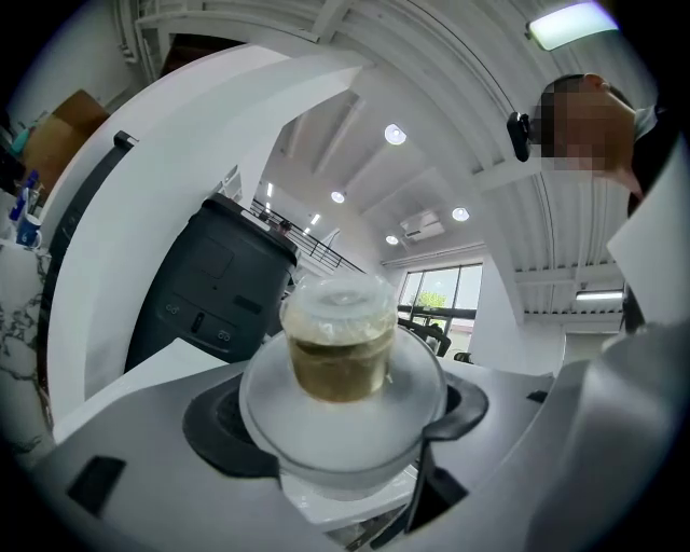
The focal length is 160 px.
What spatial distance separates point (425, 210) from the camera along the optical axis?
4.70 meters

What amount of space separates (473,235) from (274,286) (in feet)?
18.04

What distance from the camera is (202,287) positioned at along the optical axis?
49.7 centimetres

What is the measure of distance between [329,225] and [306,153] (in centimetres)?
273.9

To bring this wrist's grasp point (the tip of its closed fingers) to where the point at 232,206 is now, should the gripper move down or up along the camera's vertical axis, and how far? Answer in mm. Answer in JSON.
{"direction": "up", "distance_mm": 315}

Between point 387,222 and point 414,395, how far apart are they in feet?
21.10

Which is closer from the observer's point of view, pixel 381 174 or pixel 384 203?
pixel 381 174

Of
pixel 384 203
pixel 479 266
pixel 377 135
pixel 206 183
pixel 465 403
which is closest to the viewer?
pixel 465 403

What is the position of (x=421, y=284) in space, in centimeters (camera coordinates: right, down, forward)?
(302.0, 31.0, 590.4)

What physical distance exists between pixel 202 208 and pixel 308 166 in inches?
227.81

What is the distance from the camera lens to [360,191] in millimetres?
5295

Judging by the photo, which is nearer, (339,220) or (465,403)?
(465,403)

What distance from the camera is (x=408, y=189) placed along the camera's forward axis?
4.52 meters

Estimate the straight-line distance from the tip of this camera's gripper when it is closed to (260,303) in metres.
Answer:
0.62

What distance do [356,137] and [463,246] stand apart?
4.47 meters

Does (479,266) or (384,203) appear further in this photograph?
(384,203)

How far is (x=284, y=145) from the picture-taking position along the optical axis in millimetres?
4444

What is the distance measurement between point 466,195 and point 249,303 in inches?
76.59

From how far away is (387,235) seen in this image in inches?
250.44

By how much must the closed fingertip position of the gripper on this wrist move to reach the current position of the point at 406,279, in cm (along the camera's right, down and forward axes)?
(272.3, 10.6, 650.7)

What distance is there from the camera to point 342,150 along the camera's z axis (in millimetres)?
4302

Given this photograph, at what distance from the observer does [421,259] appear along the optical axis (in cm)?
567.1

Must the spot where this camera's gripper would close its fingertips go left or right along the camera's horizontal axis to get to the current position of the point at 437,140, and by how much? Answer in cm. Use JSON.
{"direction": "right", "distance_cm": 79.2}

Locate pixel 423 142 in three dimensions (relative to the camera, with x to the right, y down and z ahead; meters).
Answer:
(0.673, -1.111, 1.054)

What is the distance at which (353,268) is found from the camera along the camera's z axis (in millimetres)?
6909

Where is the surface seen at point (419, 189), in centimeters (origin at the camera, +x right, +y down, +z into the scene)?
(236.1, -264.8, 435.6)

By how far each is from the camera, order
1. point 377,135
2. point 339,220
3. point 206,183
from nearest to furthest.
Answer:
point 206,183, point 377,135, point 339,220
